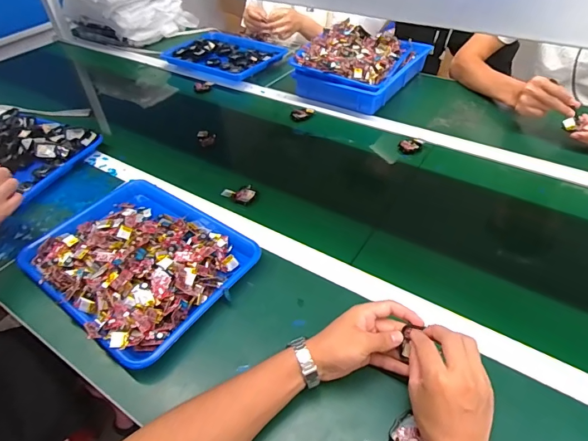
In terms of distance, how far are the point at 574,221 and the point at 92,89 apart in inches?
65.28

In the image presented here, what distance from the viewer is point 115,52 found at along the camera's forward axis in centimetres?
129.5

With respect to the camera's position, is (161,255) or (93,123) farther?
(93,123)

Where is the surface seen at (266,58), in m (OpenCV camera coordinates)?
(-0.078, -0.466, 1.114)

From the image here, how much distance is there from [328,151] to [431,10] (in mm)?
1328

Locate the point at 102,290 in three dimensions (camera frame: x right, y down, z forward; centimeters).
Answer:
(-26.2, 9.6, 53.1)

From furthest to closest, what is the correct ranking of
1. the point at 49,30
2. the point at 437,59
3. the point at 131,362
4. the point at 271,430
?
the point at 49,30 > the point at 437,59 > the point at 131,362 > the point at 271,430

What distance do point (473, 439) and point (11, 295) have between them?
0.675 m

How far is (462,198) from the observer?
4.143ft

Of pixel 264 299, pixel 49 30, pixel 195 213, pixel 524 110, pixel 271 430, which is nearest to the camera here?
pixel 271 430

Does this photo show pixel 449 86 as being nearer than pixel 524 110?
No

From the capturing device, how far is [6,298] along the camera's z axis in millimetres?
615

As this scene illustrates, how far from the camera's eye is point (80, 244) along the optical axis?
617mm

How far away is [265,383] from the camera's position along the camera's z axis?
1.394 feet

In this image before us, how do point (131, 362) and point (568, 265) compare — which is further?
point (568, 265)

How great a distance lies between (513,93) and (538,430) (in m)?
0.699

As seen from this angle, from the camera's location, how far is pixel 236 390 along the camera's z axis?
1.368 feet

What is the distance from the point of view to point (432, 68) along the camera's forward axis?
1.438 m

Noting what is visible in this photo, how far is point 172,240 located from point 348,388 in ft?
1.062

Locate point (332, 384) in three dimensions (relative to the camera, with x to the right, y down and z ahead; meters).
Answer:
(0.046, 0.200, 0.472)

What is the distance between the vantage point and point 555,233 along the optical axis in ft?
3.550

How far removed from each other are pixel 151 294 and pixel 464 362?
392 mm

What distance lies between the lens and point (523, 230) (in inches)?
44.10
